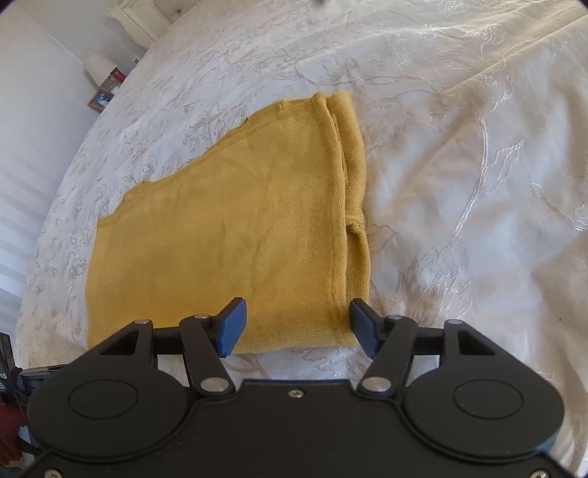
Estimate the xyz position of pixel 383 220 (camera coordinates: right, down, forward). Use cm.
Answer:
(5.8, -1.4, 18.0)

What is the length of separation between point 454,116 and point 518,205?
0.09 m

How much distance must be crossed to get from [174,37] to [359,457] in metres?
1.46

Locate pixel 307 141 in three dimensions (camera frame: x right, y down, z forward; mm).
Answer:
(9, -89, 237)

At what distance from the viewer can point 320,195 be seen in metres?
0.20

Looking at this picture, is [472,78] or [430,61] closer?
[472,78]

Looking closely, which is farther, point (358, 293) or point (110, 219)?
point (110, 219)

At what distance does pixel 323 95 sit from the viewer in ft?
0.82

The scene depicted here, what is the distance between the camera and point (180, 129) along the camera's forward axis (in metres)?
0.39

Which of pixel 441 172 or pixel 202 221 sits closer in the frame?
pixel 441 172

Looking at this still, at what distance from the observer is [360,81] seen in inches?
9.67

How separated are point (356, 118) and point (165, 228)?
0.762ft

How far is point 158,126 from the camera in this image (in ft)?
1.51

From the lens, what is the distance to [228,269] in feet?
0.71

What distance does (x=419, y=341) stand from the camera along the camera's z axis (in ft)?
0.28

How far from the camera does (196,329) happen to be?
85 mm

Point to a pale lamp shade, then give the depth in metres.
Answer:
(98, 68), 1.211 metres

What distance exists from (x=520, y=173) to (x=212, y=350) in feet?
0.65
